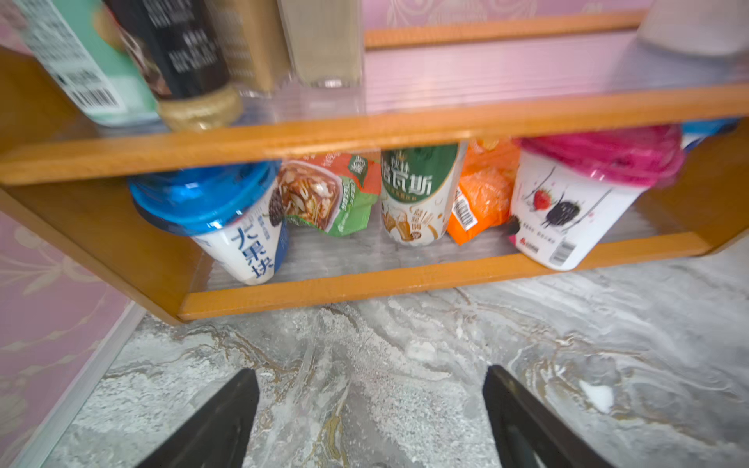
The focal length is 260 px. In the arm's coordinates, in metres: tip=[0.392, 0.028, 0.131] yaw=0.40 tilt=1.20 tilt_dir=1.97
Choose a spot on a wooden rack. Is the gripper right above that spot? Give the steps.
Wooden rack: pixel (364, 134)
Where the gripper would land: (372, 428)
Gap right in the picture ≈ -0.003 m
Gap up in the picture ≈ 0.085 m
Picture right, in the arm's axes = (cos(yaw), sin(yaw)) = (cos(0.40), sin(0.40)) = (0.921, 0.389)
Picture up, in the arm's axes = (-sin(yaw), cos(yaw)) = (-0.389, 0.921)
Move = gap right * picture right + gap up * picture up = -0.003 * (0.921, 0.389) + 0.085 * (-0.389, 0.921) = (-0.036, 0.077) m
Goal = tip + move = (0.392, 0.028) + (-0.036, 0.077) = (0.356, 0.105) m
Length of the move = sqrt((-0.036)^2 + 0.077^2) = 0.085 m
Lined up (within 0.02 m)? 0.085 >= 0.02, so no
